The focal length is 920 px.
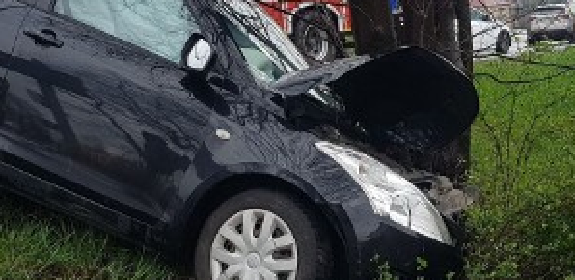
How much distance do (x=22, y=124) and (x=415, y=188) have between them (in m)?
2.00

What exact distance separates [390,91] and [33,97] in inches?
75.9

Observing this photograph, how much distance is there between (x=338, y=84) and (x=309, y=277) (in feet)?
4.00

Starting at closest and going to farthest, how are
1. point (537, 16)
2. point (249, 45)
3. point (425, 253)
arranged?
point (425, 253)
point (249, 45)
point (537, 16)

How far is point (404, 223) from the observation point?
4.16 metres

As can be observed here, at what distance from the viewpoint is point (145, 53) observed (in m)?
4.61

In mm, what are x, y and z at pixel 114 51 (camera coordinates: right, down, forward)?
(-866, -445, 4616)

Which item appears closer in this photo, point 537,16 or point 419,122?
point 419,122

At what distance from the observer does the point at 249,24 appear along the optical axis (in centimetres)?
521

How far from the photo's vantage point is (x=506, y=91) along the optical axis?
7.17 metres

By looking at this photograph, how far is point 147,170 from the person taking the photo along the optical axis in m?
4.44

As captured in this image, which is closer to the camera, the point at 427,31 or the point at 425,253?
the point at 425,253

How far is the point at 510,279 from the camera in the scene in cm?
413

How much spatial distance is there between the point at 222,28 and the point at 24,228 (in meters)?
1.48

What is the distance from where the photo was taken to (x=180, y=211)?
436cm

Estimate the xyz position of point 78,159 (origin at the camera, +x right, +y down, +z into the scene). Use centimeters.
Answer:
(-103, 9, 455)

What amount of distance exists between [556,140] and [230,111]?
195 centimetres

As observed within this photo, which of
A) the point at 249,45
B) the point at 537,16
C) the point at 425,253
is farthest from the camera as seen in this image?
the point at 537,16

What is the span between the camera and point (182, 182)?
436 cm

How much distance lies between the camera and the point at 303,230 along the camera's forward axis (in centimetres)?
406

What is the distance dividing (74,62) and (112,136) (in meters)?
0.45

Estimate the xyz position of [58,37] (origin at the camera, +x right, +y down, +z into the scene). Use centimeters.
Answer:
(-117, -52, 470)

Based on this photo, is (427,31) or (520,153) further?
(427,31)
